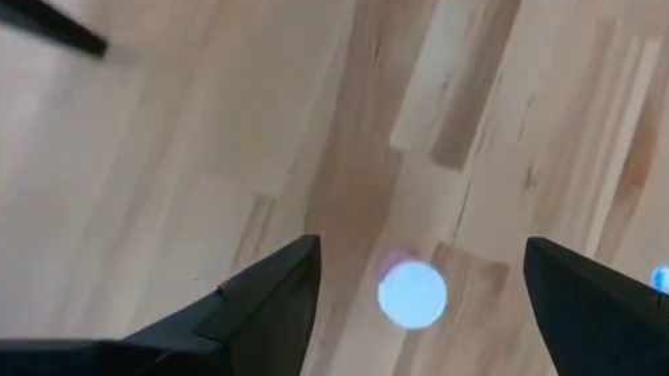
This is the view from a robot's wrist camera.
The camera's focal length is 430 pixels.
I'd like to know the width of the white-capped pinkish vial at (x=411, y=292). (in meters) 0.030 m
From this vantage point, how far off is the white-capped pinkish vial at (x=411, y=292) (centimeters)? 17.5 cm
